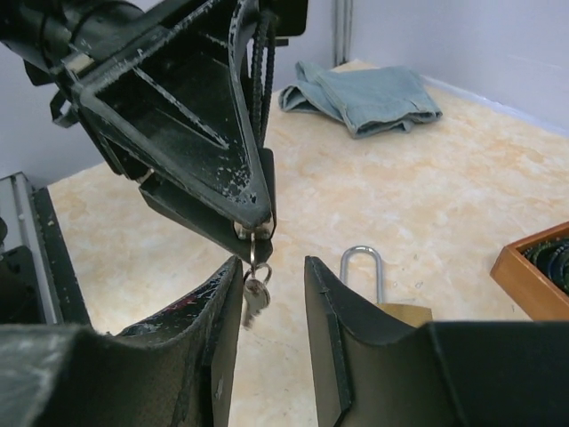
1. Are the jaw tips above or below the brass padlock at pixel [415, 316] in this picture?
Above
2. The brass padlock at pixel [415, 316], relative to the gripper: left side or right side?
Right
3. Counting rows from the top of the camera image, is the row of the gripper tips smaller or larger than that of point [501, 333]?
Smaller
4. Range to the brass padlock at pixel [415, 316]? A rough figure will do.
About 33 centimeters
